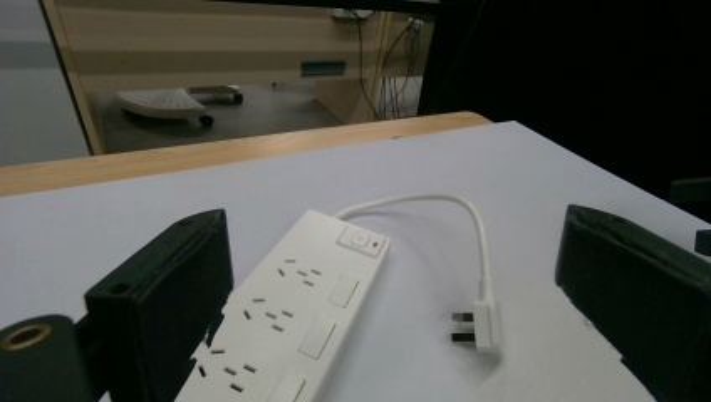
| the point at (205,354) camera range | 0.219 m |
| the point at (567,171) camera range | 0.550 m |
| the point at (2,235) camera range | 0.302 m |
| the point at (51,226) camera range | 0.315 m |
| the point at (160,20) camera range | 1.185 m |
